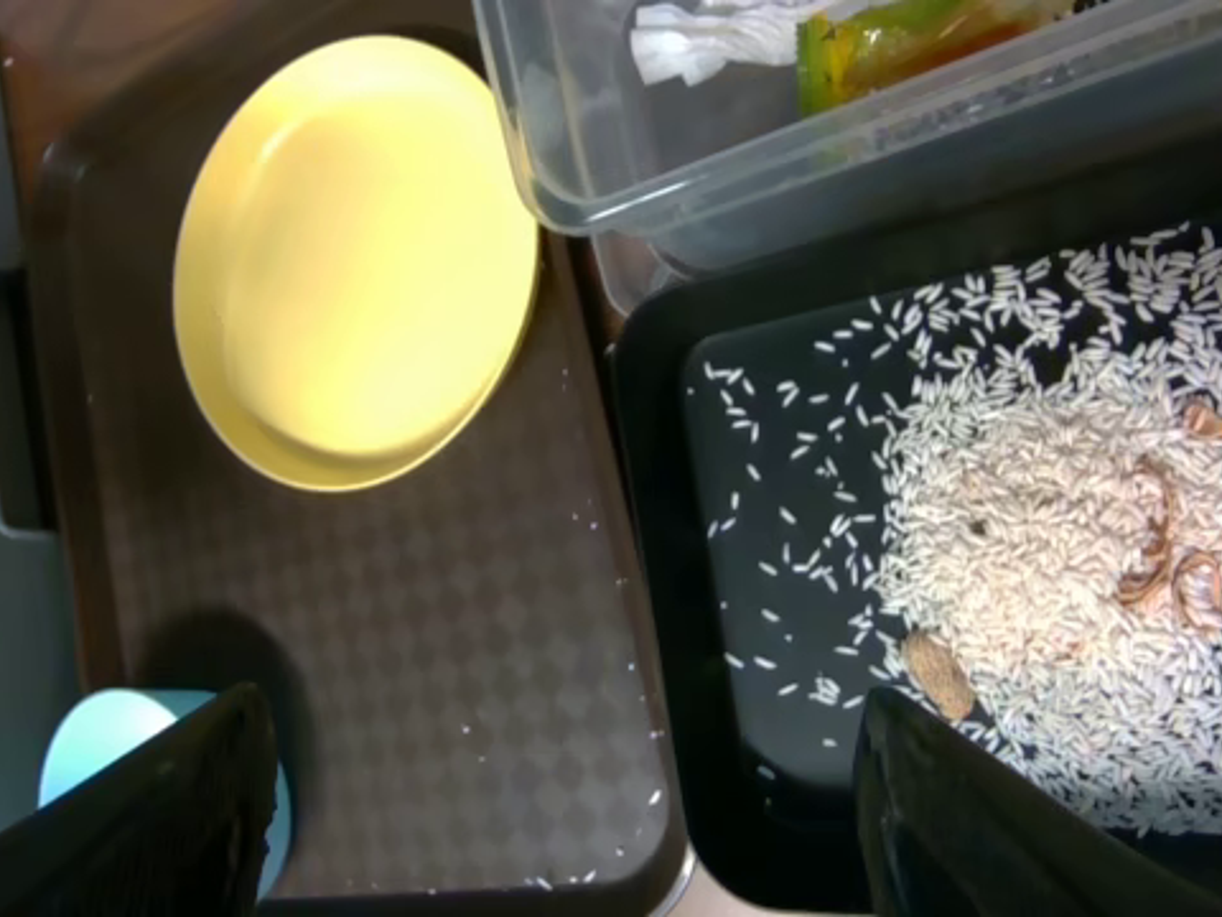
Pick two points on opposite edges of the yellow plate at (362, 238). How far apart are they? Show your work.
Real size ≈ 18.0 cm
Edge pixels: (284, 71), (415, 465)
Size in pixels = √((415 - 284)² + (465 - 71)²) = 415 px
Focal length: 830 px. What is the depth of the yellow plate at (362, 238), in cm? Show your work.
Distance = focal length × real size / size in pixels = 830 × 18.0 / 415 = 36.0 cm
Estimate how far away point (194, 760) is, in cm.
8.3
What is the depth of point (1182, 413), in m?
0.227
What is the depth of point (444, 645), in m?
0.331
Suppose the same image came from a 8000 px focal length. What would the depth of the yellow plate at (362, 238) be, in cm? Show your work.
Distance = focal length × real size / size in pixels = 8000 × 18.0 / 415 = 347.0 cm
